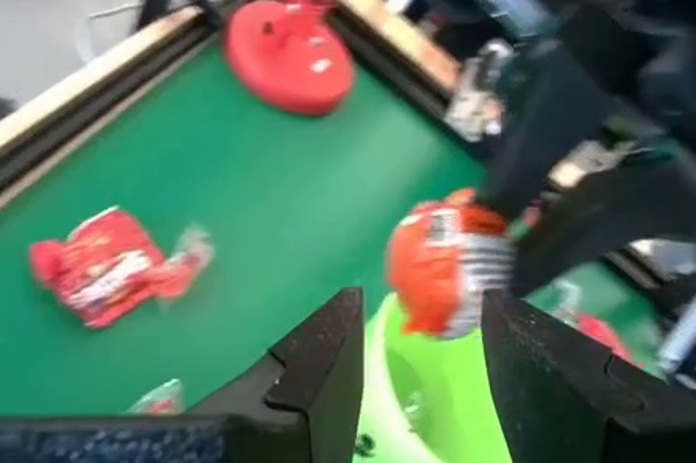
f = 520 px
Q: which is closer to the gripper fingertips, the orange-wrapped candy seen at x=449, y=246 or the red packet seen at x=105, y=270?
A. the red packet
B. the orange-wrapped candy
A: B
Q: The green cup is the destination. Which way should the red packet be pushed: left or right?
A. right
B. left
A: A
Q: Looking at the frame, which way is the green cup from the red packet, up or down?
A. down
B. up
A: A
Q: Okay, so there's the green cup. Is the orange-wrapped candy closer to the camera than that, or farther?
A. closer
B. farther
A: A
